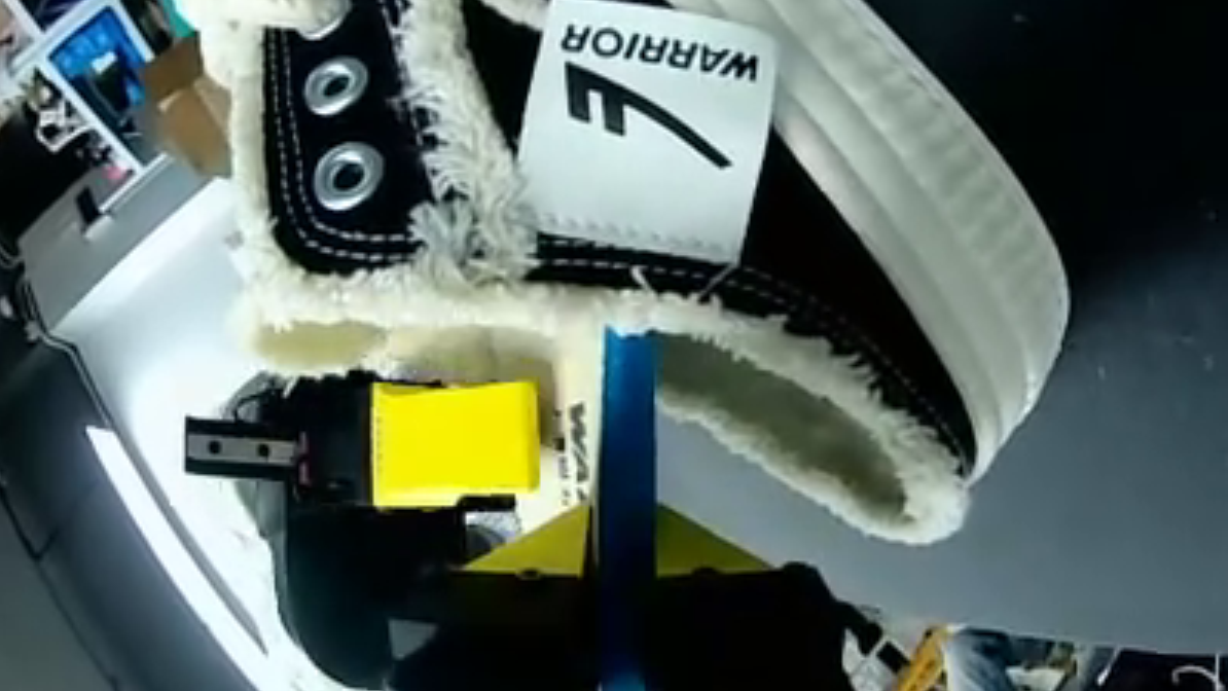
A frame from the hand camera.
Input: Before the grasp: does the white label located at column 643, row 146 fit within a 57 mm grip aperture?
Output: yes
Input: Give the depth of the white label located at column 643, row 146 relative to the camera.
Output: 85 mm
